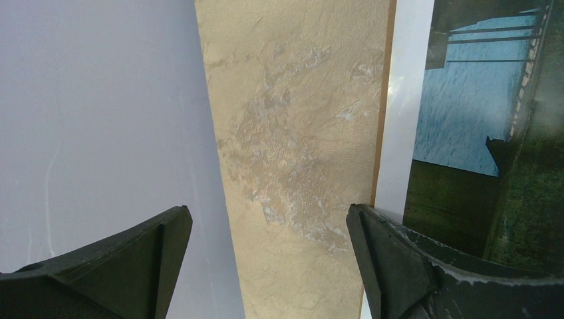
[request] Compare the depth of the spot at 411,96 and the spot at 532,107; which is closer to the camera?
Options: the spot at 532,107 | the spot at 411,96
[reply] the spot at 532,107
[request] distance camera the spot at 340,117
Options: 29.2 centimeters | 15.2 centimeters | 4.1 centimeters | 7.9 centimeters
[reply] 15.2 centimeters
[request] farther from camera: the spot at 98,70 or the spot at 201,95?
Options: the spot at 201,95 | the spot at 98,70
[reply] the spot at 201,95
